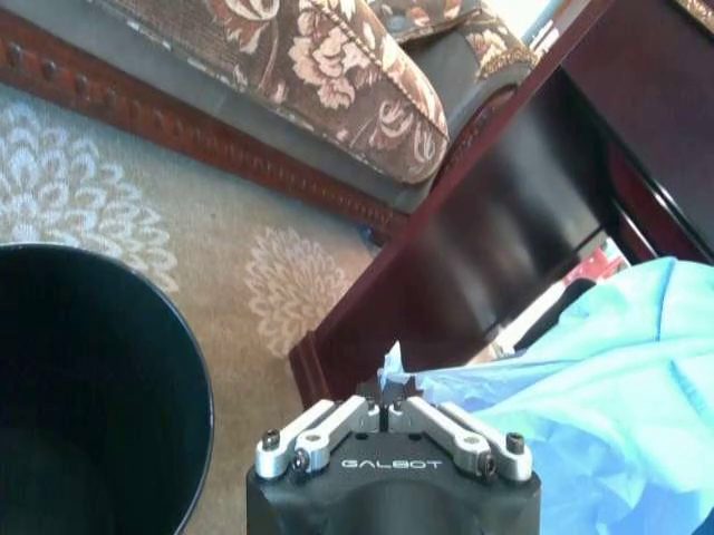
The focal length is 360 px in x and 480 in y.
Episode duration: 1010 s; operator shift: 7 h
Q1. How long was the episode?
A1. The episode lasted 1010 s.

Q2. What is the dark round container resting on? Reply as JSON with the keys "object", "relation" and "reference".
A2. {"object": "dark round container", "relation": "on", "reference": "patterned carpet"}

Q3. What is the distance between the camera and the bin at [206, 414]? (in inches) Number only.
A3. 13.3

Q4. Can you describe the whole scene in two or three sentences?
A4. A black robot gripper with silver fingers is holding a piece of light blue, crinkly material in a furnished room. A dark round container stands on a beige carpet with pale flower patterns. Behind them are a glossy dark wood piece of furniture and a brown floral sofa with carved wooden trim.

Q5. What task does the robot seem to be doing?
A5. It seems to be handling a light blue plastic bag, perhaps to put it in or line the dark bin.

